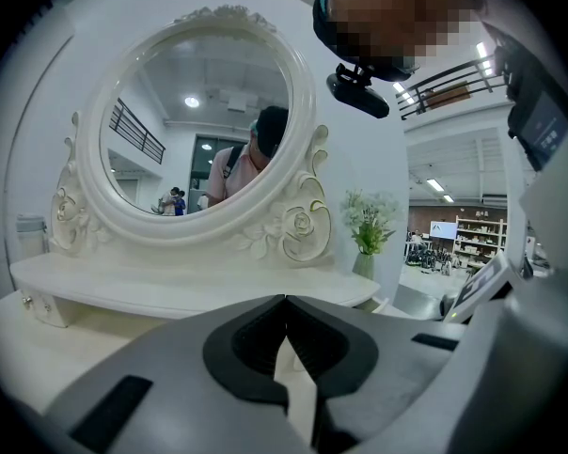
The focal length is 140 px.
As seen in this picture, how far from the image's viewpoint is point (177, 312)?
12.1 centimetres

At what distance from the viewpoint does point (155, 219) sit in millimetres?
186

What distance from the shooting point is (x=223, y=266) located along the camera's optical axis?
0.800 feet

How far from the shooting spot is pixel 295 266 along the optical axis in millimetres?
293

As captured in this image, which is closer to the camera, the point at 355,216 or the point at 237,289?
the point at 237,289

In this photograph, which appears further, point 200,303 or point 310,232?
point 310,232

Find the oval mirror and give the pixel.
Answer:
(197, 127)

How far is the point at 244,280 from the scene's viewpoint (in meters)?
0.226

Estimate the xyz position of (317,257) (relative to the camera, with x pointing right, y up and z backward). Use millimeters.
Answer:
(74, -67, -305)

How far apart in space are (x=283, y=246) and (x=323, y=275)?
9.9 cm

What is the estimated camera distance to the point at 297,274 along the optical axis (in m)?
0.268

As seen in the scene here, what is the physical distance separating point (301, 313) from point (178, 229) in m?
0.222

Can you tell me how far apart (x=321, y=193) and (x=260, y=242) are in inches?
6.48

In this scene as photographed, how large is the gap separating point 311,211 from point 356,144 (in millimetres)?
292

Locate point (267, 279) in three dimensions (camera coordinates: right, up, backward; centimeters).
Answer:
(-2.9, -9.2, -23.8)

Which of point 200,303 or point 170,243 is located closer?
point 200,303

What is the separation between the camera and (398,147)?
505mm

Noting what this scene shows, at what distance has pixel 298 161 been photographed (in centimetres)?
26.4
